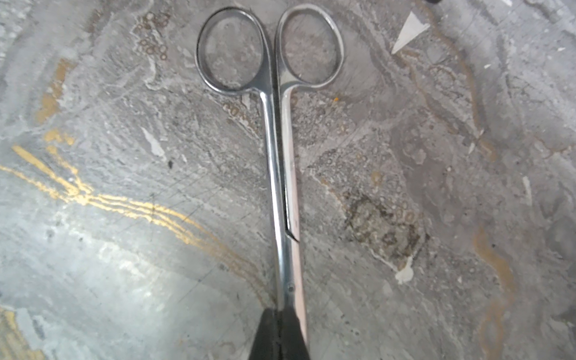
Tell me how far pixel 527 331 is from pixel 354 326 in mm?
79

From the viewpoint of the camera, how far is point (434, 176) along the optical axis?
12.8 centimetres

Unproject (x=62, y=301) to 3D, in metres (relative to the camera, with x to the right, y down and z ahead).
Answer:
(-0.081, 0.040, 0.107)

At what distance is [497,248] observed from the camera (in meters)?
0.134

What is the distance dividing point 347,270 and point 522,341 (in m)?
0.086

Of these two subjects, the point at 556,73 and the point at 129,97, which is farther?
the point at 556,73

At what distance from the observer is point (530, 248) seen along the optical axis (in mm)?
137

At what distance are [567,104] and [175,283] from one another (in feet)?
0.598

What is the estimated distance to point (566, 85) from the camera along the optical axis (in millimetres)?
135

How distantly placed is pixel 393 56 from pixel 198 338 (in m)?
0.130

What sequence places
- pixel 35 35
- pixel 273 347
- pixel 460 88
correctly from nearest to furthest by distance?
pixel 273 347, pixel 35 35, pixel 460 88

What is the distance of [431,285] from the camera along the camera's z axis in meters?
0.130

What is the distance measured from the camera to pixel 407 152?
12.5 centimetres

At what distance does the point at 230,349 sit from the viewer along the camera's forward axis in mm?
118

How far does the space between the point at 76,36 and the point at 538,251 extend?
0.675 ft

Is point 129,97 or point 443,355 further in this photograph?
point 443,355

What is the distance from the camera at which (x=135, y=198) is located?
109 mm

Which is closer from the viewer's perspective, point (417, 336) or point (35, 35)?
point (35, 35)

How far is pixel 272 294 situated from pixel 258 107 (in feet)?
0.225

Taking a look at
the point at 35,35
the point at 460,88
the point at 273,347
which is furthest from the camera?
the point at 460,88

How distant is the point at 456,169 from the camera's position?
0.424 feet

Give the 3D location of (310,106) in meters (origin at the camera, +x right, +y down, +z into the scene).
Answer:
(0.009, -0.028, 0.117)

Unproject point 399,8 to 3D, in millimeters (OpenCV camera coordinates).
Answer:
(46, -68, 121)
